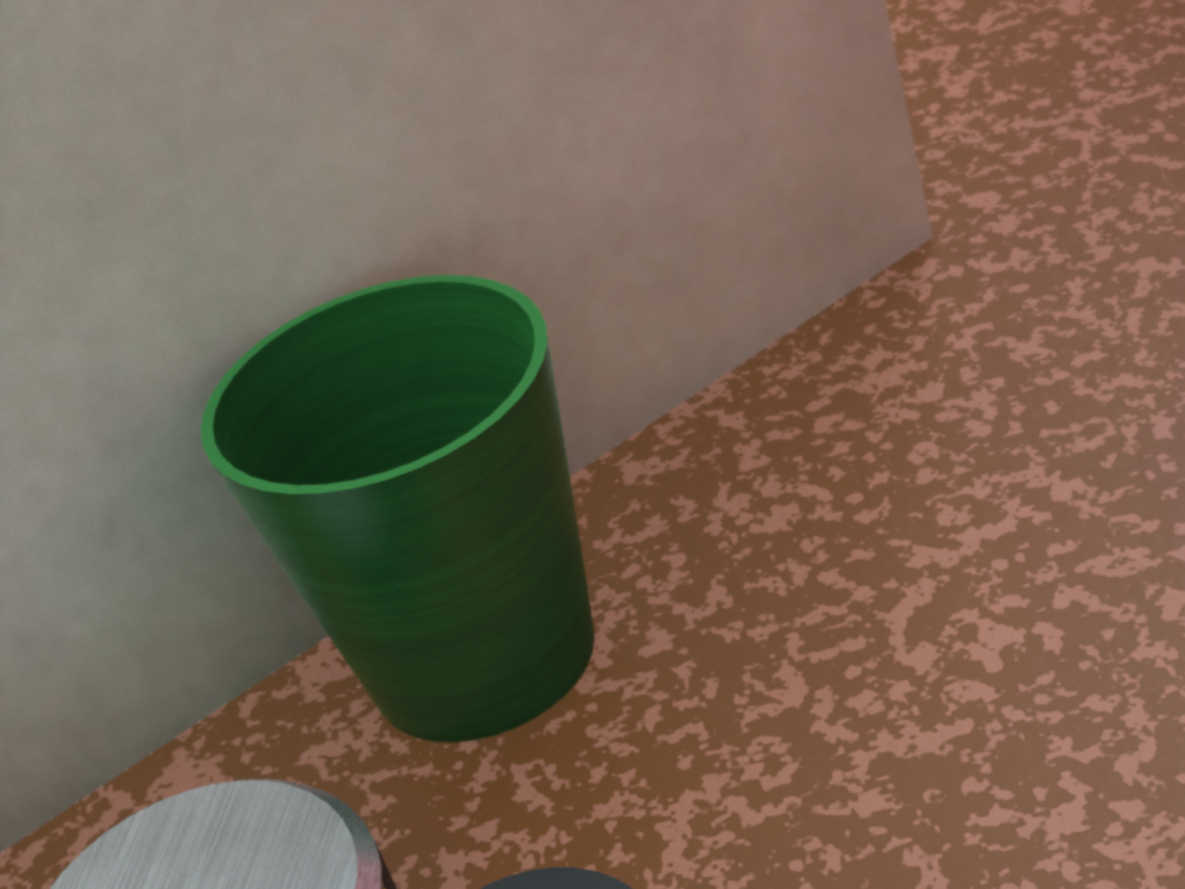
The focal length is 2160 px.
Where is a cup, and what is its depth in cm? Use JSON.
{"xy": [432, 535], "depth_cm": 49.1}
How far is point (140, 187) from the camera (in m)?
0.509
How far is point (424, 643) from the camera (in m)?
0.514
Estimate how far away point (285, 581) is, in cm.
57.4
